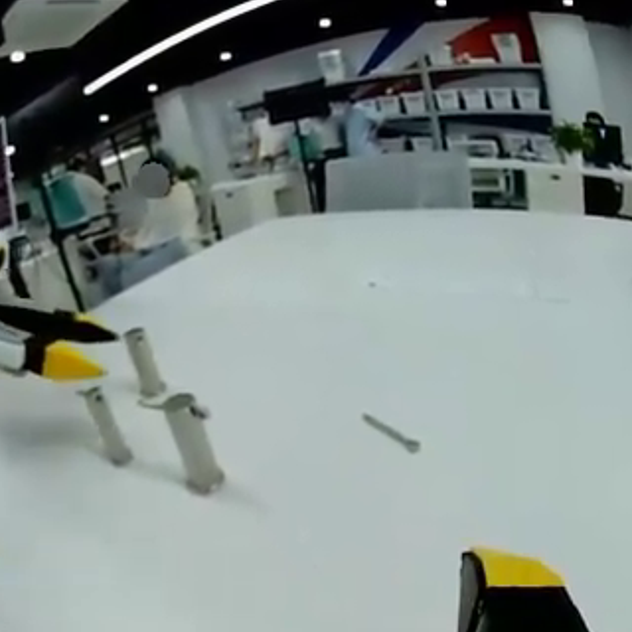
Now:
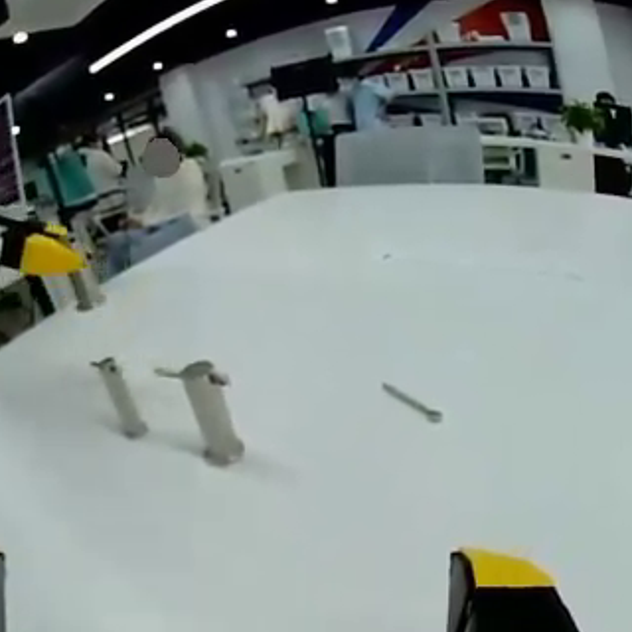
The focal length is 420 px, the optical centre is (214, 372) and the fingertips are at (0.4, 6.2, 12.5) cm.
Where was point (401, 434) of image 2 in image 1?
[381, 462]
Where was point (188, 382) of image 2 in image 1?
[170, 413]
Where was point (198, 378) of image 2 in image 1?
[180, 410]
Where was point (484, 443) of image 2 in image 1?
[464, 469]
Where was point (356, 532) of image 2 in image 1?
[334, 559]
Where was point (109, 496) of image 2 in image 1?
[94, 523]
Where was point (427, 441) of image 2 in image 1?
[407, 468]
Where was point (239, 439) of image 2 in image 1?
[220, 469]
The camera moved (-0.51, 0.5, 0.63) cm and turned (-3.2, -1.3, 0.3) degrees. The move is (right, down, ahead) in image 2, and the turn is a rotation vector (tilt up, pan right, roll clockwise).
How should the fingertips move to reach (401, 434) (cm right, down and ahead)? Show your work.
In image 1: (381, 462)
Lens distortion: too large to triangulate
Estimated depth ≈ 23.6 cm
Right of the camera ≈ 11.4 cm
Down from the camera ≈ 3.8 cm
From the fingertips = (right, down, depth) − fingertips = (11.4, 3.8, 23.6) − (0.4, 6.2, 12.5) = (11.0, -2.4, 11.1) cm
Between the fingers? no
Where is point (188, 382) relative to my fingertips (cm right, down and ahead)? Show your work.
In image 1: (170, 413)
Lens distortion: small
With the camera's turn undone = (170, 413) rotated by (3.2, 1.3, -0.3) degrees = (180, 390)
Parallax in x = 180 − 188 = -8 px, too small to triangulate
Estimated depth ≈ 23.4 cm
Right of the camera = (x − centre x) × depth ÷ focal length = (188 − 214) × 23.4 ÷ 420 = -1.4 cm
Down from the camera = (y − centre y) × depth ÷ focal length = (382 − 372) × 23.4 ÷ 420 = 0.6 cm
From the fingertips = (right, down, depth) − fingertips = (-1.4, 0.6, 23.4) − (0.4, 6.2, 12.5) = (-1.8, -5.6, 10.9) cm
Between the fingers? no
